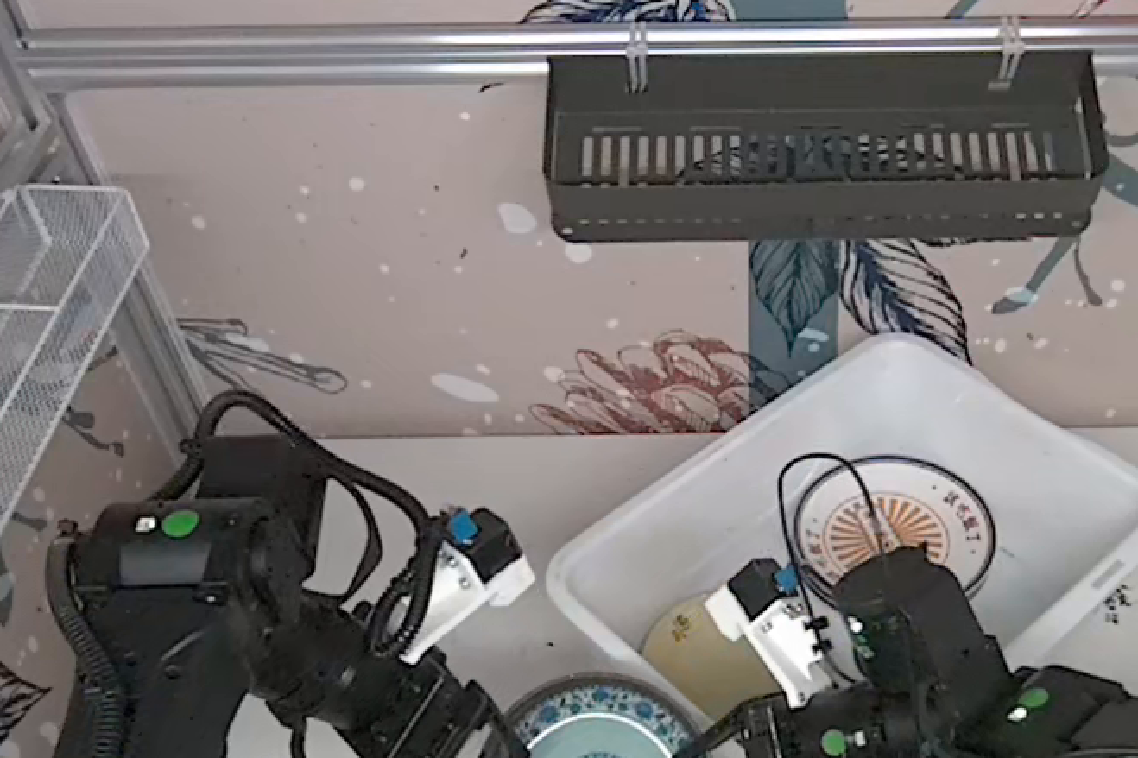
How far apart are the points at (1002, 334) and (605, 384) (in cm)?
38.5
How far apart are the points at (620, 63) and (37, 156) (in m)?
0.454
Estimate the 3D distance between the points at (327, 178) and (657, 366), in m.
0.339
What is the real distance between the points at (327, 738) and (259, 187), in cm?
60.2
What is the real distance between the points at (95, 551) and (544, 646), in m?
0.563
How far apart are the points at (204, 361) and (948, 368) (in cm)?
70.5
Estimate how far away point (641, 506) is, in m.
0.995
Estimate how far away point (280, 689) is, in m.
0.638
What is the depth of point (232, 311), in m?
1.156
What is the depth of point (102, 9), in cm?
94.2
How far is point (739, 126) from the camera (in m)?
0.961
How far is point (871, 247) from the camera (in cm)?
112.4
